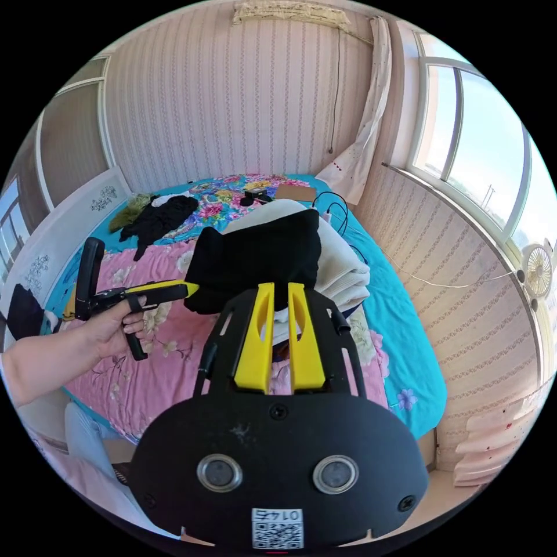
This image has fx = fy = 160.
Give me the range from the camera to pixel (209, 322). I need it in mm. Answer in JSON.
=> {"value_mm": 522}
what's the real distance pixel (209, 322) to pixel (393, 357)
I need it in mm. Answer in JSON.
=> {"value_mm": 648}
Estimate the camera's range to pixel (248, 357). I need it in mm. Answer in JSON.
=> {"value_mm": 68}
